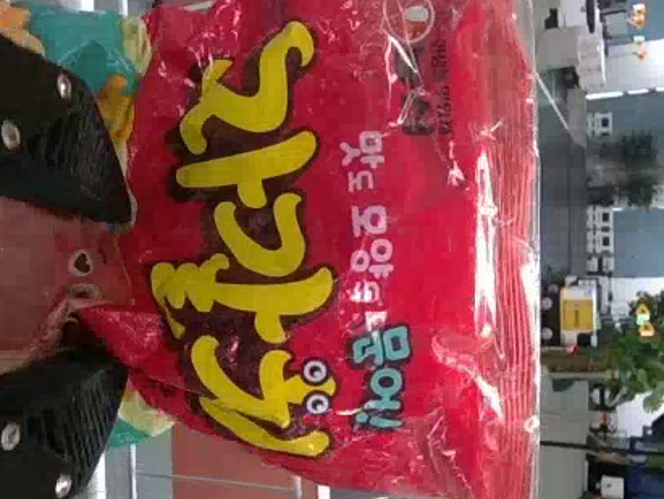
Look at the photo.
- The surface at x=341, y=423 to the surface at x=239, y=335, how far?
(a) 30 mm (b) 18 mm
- (a) 30 mm
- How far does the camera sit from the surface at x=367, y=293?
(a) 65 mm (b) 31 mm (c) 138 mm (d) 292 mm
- (c) 138 mm
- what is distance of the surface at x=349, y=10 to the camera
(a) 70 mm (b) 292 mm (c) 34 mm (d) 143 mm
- (d) 143 mm
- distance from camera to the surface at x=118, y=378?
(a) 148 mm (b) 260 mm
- (a) 148 mm
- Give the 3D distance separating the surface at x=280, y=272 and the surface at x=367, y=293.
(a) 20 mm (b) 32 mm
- (a) 20 mm
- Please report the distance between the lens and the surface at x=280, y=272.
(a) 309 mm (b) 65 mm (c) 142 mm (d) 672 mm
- (c) 142 mm
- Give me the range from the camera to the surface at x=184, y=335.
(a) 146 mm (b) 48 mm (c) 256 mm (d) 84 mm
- (a) 146 mm
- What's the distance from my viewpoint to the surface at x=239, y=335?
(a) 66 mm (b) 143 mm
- (b) 143 mm
